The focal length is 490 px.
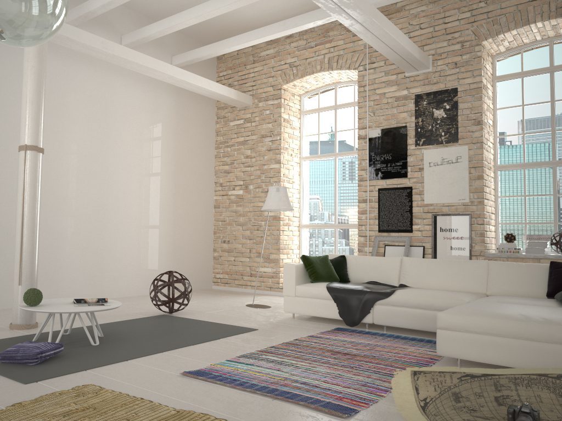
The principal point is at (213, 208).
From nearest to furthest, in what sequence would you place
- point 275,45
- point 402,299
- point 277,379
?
point 277,379, point 402,299, point 275,45

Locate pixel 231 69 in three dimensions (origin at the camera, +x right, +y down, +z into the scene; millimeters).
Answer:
(359, -2707, 9579)

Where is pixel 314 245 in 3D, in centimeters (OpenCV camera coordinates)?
(184, 68, 895)

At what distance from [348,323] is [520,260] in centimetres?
261

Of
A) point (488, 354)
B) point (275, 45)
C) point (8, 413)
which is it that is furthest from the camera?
point (275, 45)

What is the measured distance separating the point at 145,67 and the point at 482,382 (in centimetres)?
596

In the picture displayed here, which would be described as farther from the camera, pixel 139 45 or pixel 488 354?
pixel 139 45

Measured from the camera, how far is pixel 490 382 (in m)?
2.88

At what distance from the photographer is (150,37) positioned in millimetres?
7651

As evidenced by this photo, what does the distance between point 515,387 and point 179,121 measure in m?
7.10

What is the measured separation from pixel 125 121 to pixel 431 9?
495 cm

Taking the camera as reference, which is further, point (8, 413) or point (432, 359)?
point (432, 359)

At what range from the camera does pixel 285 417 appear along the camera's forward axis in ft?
8.73

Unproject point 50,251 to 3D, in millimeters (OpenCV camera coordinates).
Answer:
(-2316, 623, 6937)

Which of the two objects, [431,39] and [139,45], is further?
[139,45]

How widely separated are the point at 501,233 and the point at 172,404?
609cm

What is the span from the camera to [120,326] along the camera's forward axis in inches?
205

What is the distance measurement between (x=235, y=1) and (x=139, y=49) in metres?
2.41

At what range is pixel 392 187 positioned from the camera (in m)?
7.37

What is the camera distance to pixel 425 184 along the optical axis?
23.1ft

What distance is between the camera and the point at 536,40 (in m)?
6.82

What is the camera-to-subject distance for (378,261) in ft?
20.1

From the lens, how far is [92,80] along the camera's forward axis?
7.56 meters
